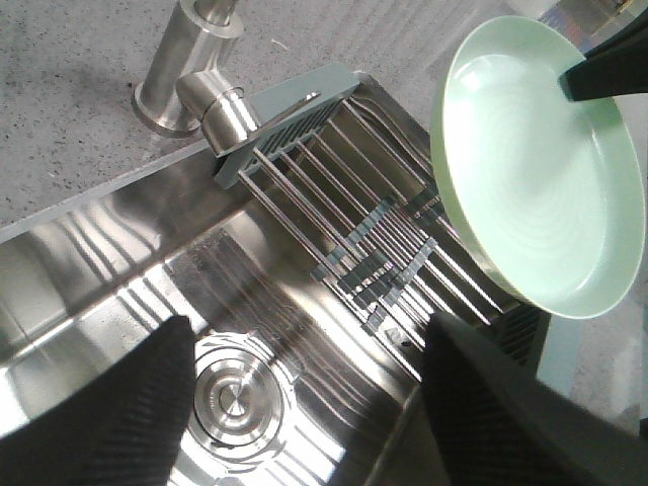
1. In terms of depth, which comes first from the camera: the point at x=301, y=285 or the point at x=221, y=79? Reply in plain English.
The point at x=221, y=79, I think.
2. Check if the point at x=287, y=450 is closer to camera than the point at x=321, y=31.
Yes.
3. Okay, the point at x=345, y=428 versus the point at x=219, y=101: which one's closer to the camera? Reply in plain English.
The point at x=219, y=101 is closer to the camera.
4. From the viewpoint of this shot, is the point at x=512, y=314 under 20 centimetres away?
No.
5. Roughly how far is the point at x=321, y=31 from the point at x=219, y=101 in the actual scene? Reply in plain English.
Roughly 32.3 centimetres.
